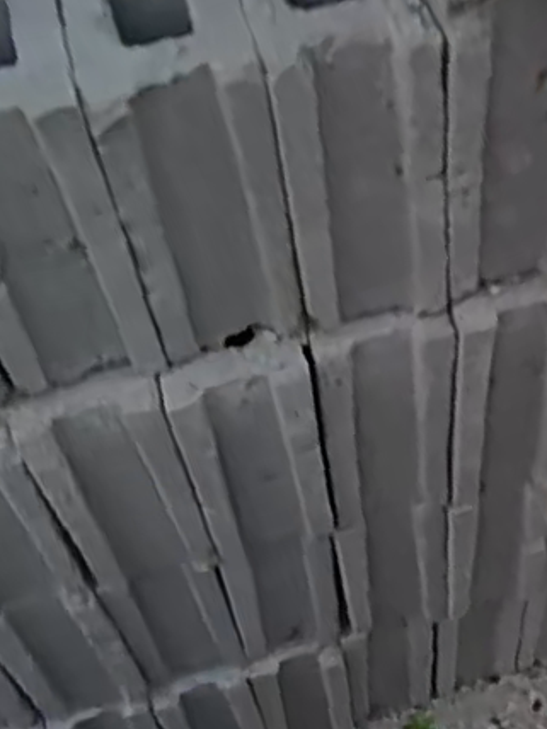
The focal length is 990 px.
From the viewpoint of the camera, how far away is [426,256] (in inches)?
25.27

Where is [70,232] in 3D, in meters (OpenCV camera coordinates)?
(-0.112, -0.071, 0.587)

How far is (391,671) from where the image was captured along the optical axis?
103.0 centimetres

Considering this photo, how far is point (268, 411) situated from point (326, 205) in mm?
158

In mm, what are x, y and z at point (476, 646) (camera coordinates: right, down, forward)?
(217, 302, 1014)

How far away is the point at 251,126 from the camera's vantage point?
0.566m

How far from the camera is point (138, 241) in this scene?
1.940ft

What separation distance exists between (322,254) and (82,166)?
15.5 centimetres

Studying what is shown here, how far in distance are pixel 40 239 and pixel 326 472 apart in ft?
0.893

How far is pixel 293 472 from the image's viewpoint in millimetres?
738

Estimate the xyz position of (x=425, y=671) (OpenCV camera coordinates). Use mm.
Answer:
(166, 338, 1042)

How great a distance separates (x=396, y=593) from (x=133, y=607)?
246 millimetres

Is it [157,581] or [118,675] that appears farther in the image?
[118,675]

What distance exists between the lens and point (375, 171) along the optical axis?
600mm

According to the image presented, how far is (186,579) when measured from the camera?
0.810 m

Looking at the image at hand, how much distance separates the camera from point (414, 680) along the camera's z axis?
1.058 m

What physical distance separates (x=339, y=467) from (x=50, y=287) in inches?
9.88

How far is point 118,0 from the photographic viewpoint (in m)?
0.601

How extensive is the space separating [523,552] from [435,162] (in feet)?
1.384
